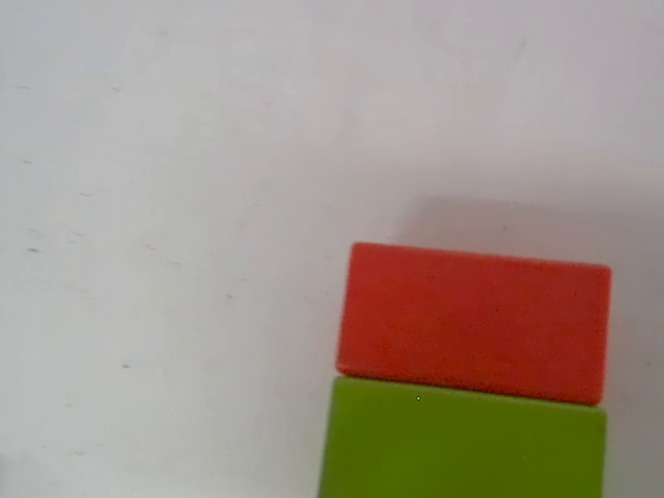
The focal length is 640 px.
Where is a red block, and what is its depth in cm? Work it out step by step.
Position in the image: (472, 322)
Opposite edges: (344, 307), (606, 336)
Size in pixels = sqrt((606 - 344)**2 + (336 - 307)**2) = 264 px
Actual size ~ 5.8 cm
Distance = focal length * actual size / size in pixels = 640 * 5.8 / 264 = 14.1 cm
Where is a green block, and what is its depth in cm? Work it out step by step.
Position in the image: (460, 464)
Opposite edges: (326, 447), (601, 483)
Size in pixels = sqrt((601 - 326)**2 + (483 - 447)**2) = 277 px
Actual size ~ 5.9 cm
Distance = focal length * actual size / size in pixels = 640 * 5.9 / 277 = 13.6 cm
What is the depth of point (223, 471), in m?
0.174
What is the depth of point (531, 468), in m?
0.135
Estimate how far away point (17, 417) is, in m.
0.186
